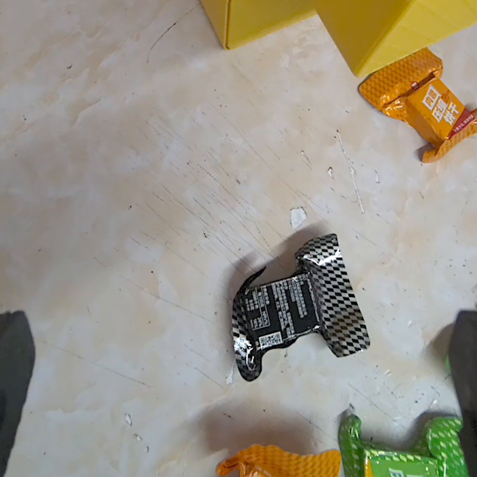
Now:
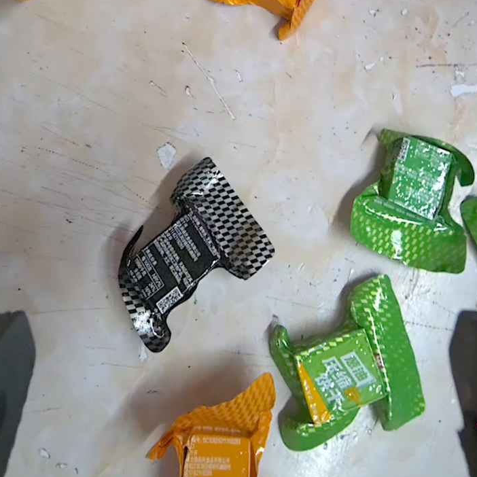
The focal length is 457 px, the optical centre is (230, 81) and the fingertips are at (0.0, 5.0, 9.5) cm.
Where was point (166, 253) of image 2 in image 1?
[279, 299]
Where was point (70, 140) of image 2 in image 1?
[225, 171]
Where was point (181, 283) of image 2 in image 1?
[284, 331]
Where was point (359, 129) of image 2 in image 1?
[475, 271]
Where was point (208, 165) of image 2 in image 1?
[332, 241]
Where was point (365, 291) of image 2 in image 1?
[445, 426]
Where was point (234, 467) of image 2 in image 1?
out of view
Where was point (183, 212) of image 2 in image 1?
[301, 271]
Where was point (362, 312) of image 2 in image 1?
[437, 445]
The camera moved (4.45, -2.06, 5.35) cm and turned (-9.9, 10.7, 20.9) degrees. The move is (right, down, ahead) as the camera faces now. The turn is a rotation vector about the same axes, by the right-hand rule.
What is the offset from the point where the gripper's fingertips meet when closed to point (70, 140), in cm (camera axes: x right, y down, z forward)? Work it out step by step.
Match in image 1: (225, 171)
Lens distortion: small
Corrected for the turn = (225, 171) rotated by (9.9, -10.7, -20.9) degrees = (159, 104)
Disparity in x = 159 - 70 = 89 px
Pixels from centre = 159 - 230 = -71 px
Depth = (focal length · move right - pixels from centre · move ahead) / disparity = (457 · 4.45 - (-71) · 5.35) / 89 = (2033.65 - (-379.85)) / 89 = 2413.5 / 89 = 27.1 cm
Right of the camera ≈ -9.5 cm
Down from the camera ≈ 3.3 cm
Offset = (right, down, depth) - fingertips = (-9.5, 3.3, 27.1) - (0.0, 5.0, 9.5) = (-9.5, -1.7, 17.6) cm
Between the fingers? no
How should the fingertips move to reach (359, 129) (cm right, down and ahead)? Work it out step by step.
Match in image 1: (475, 271)
Lens distortion: small, but non-square pixels can throw off triangulation
Estimated depth ≈ 29.7 cm
Right of the camera ≈ 8.4 cm
Down from the camera ≈ 2.9 cm
Offset = (right, down, depth) - fingertips = (8.4, 2.9, 29.7) - (0.0, 5.0, 9.5) = (8.4, -2.1, 20.2) cm
Between the fingers? no
